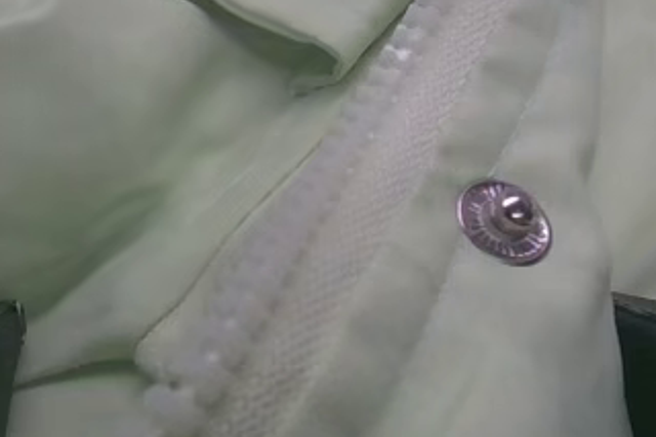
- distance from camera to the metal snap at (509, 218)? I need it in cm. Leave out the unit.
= 8.1
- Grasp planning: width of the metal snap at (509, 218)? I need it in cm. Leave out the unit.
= 1.1
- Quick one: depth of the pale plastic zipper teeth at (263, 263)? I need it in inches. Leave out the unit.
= 3.0
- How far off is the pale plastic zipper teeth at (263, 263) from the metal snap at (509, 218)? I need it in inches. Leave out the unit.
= 1.0
